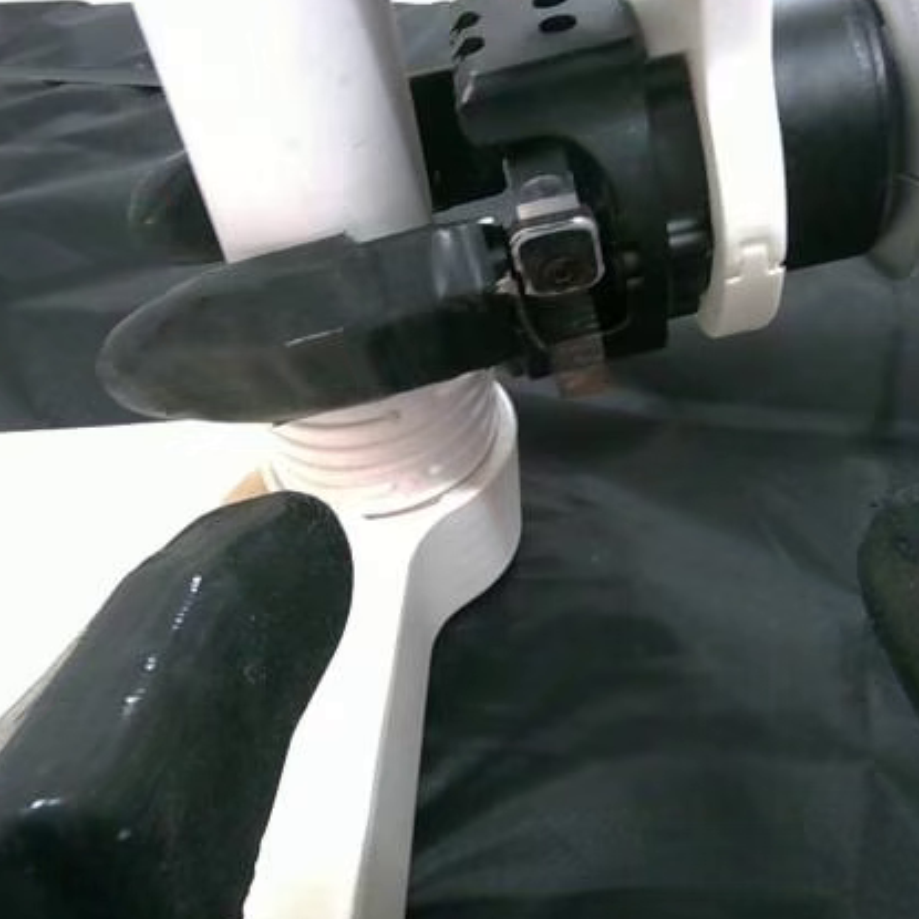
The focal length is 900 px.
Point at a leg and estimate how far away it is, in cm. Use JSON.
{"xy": [291, 91], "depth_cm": 13.4}
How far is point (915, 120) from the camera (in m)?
0.133
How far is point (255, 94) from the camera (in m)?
0.134
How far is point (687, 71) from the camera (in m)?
0.127
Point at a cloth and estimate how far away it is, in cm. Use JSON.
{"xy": [700, 689], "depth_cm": 21.8}
